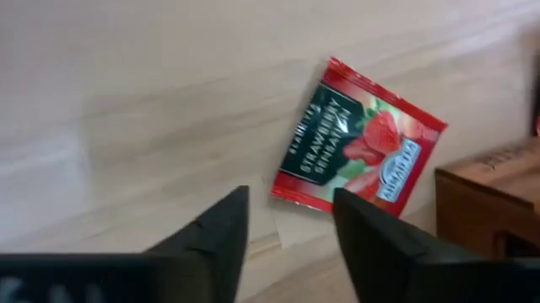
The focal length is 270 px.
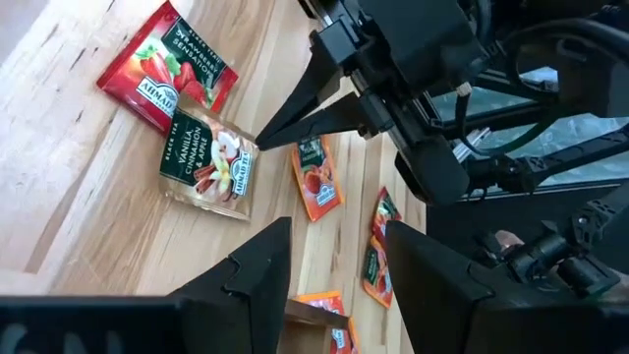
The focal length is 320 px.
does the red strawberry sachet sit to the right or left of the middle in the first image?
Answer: right
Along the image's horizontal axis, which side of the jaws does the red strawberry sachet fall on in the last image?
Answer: left
